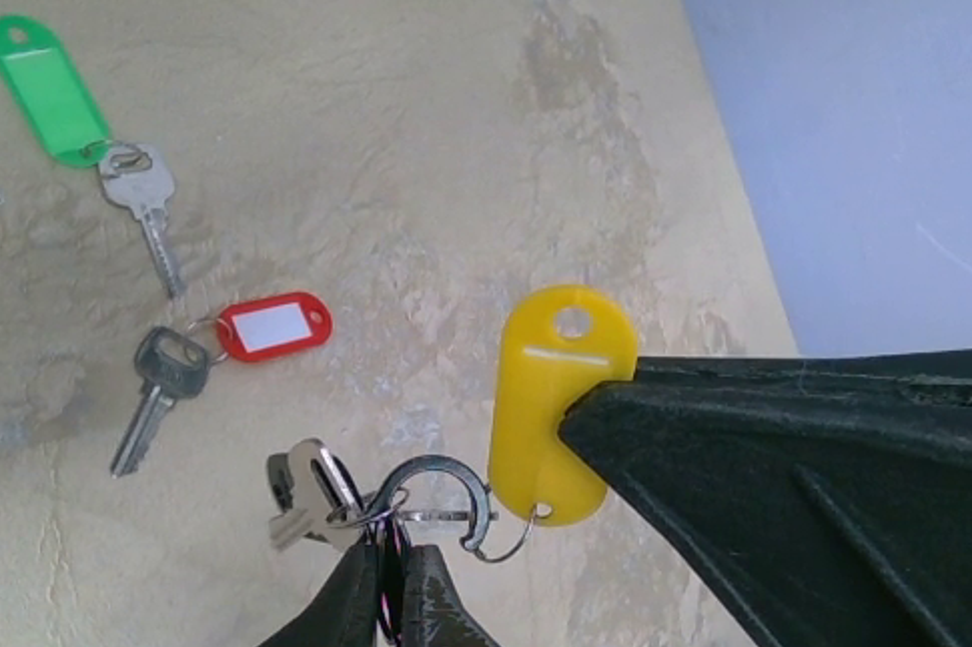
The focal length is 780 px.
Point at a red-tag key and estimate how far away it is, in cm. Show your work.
Position in the image: (275, 325)
Opposite edges: (268, 299), (279, 356)
Size in pixels = √((279 − 268)² + (356 − 299)²) = 58 px
Physical size ≈ 2.1 cm
Depth = focal length × physical size ÷ size in pixels = 780 × 2.1 ÷ 58 = 28.2 cm
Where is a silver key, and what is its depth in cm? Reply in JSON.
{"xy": [137, 183], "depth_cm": 26.0}
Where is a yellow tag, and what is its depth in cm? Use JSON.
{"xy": [570, 339], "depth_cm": 12.5}
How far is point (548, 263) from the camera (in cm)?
39.6
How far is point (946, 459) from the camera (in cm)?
10.9
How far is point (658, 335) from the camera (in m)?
0.454
